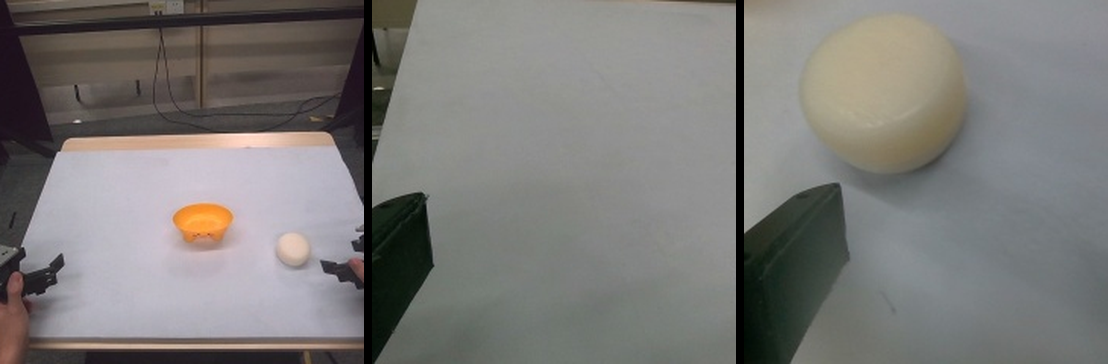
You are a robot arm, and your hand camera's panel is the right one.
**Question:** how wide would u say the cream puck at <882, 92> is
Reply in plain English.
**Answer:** I'd say 62 millimetres.

